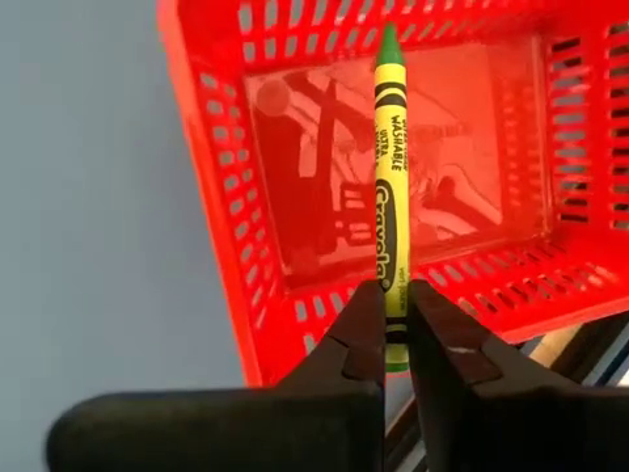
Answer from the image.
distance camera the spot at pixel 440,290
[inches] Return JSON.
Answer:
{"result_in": 6.6}
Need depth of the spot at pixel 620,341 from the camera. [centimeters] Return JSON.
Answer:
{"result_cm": 19.5}
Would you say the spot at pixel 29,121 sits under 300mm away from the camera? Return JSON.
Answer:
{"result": true}
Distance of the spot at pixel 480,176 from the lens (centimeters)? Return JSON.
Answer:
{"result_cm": 17.9}
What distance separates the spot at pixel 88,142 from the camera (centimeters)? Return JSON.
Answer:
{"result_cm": 15.6}
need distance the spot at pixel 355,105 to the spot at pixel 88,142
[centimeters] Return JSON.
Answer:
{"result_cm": 9.7}
